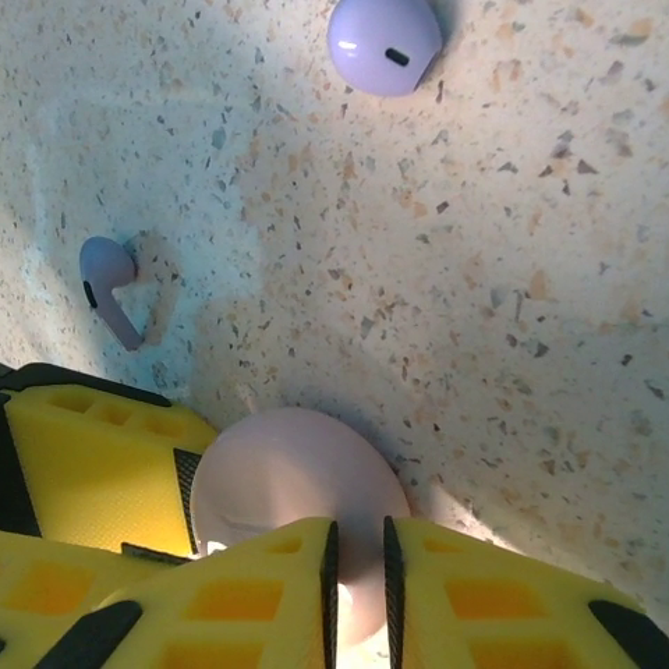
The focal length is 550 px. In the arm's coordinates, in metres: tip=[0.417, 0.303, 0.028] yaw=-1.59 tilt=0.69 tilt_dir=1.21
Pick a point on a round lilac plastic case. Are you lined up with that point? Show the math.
Round lilac plastic case: at (386, 41)
Going straight down, the gripper lands at: (363, 541)
Offset right in the image ≈ 0.001 m
Offset up in the image ≈ 0.079 m
Image right, in the arm's axes = (cos(yaw), sin(yaw)) = (cos(-1.59), sin(-1.59)) = (-0.019, -1.000)
Image up, in the arm's axes = (-sin(yaw), cos(yaw)) = (1.000, -0.019)
Move = offset right × image right + offset up × image up = 0.001 × (-0.019, -1.000) + 0.079 × (1.000, -0.019) = (0.079, -0.003) m
New position = tip + move = (0.417, 0.303) + (0.079, -0.003) = (0.496, 0.300) m
Distance to move = √(0.079² + (-0.003)²) = 0.079 m
Lined up (within 0.02 m)? 0.079 ≥ 0.02, so no
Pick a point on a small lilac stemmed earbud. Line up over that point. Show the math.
Small lilac stemmed earbud: at (109, 283)
Going straight down, the gripper lands at: (363, 541)
Offset right in the image ≈ -0.093 m
Offset up in the image ≈ 0.036 m
Image right, in the arm's axes = (cos(yaw), sin(yaw)) = (cos(-1.59), sin(-1.59)) = (-0.019, -1.000)
Image up, in the arm's axes = (-sin(yaw), cos(yaw)) = (1.000, -0.019)
Move = offset right × image right + offset up × image up = -0.093 × (-0.019, -1.000) + 0.036 × (1.000, -0.019) = (0.038, 0.092) m
New position = tip + move = (0.417, 0.303) + (0.038, 0.092) = (0.455, 0.395) m
Distance to move = √(0.038² + 0.092²) = 0.100 m
Lined up before moving (within 0.02 m)? 0.100 ≥ 0.02, so no
